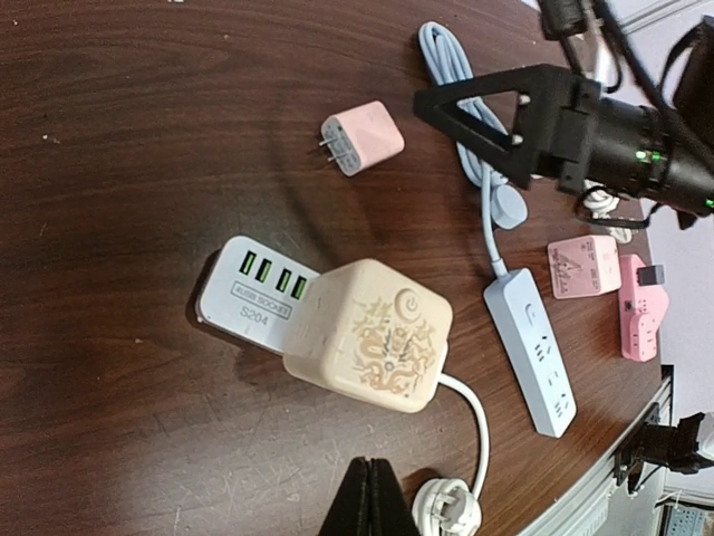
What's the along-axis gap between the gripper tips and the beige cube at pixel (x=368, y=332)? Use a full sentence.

Measured along the approach axis, the fingertips are short of the beige cube at pixel (x=368, y=332) by 2.6 in.

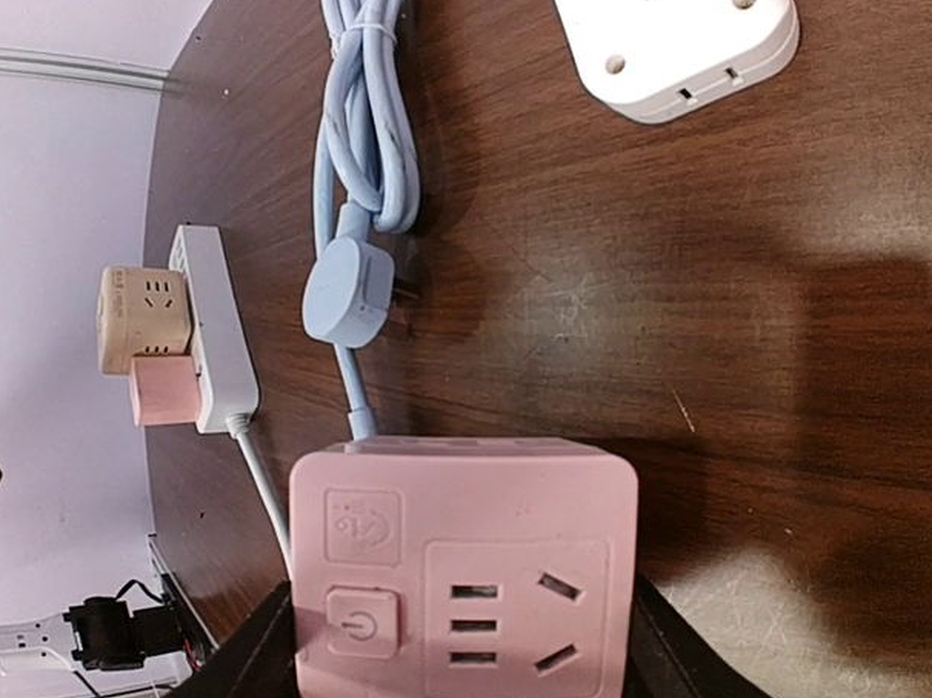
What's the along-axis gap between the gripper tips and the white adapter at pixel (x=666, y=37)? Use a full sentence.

Measured along the approach axis, the fingertips are short of the white adapter at pixel (x=666, y=37) by 2.2 in.

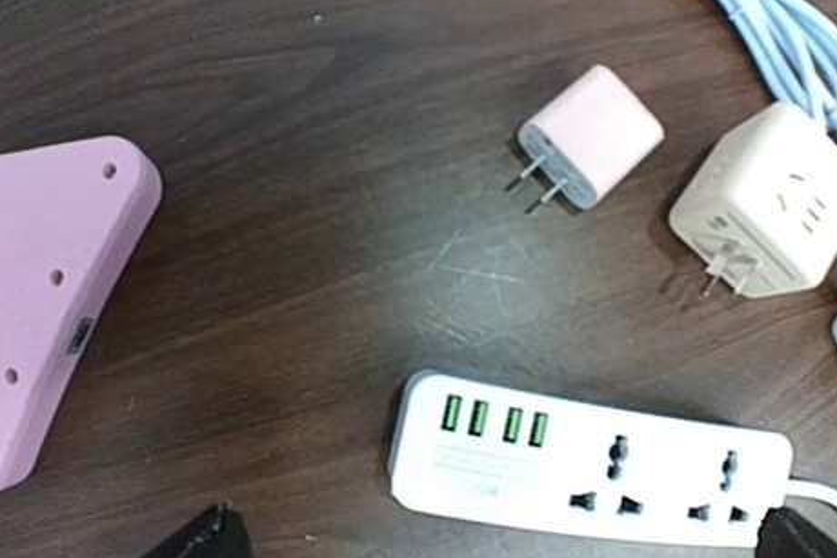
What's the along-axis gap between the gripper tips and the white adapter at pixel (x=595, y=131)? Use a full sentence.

Measured along the approach axis, the fingertips are short of the white adapter at pixel (x=595, y=131) by 6.6 in.

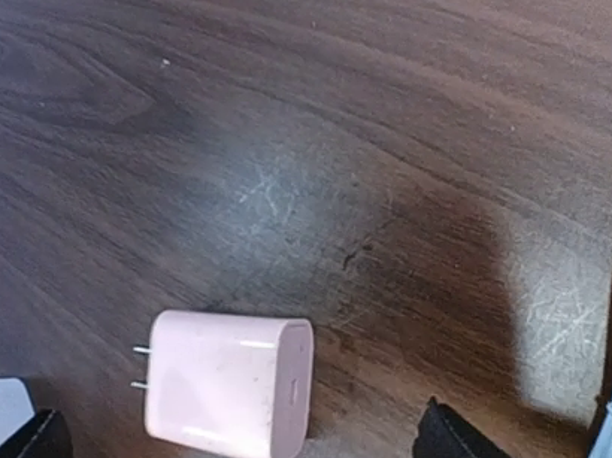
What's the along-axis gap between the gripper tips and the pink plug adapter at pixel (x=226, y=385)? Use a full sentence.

Measured along the approach axis, the fingertips are short of the pink plug adapter at pixel (x=226, y=385) by 1.3 in.

